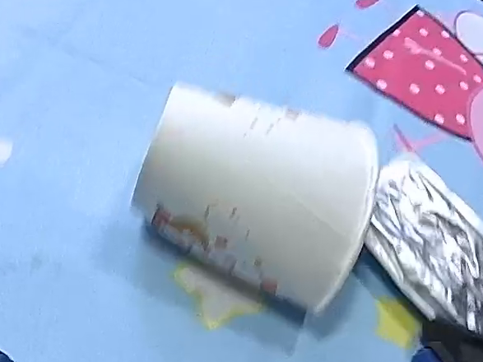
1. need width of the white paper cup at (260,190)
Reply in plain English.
Looks like 3.1 inches.
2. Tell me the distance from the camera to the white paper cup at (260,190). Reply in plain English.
Depth: 6.7 inches.
